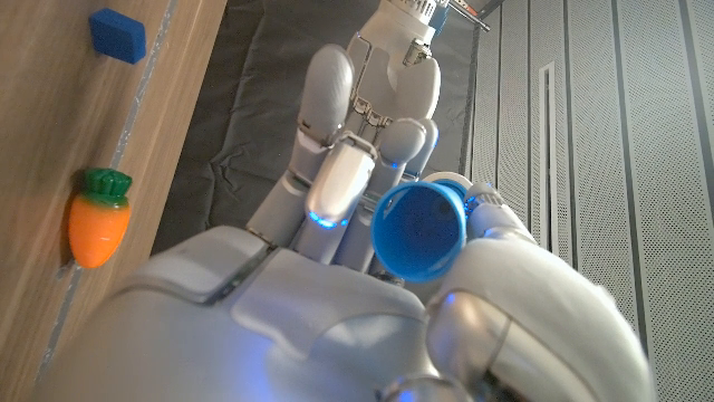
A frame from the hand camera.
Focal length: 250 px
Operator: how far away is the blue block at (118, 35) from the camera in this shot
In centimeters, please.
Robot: 20.2 centimeters
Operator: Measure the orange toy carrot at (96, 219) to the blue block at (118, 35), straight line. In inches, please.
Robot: 5.7 inches
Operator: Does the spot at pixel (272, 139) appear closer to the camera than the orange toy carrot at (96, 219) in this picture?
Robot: no
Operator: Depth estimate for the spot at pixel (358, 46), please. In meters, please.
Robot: 0.262 meters
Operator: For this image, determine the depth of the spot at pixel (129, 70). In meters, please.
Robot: 0.261 meters
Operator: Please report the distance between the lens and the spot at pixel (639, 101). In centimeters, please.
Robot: 79.0 centimeters
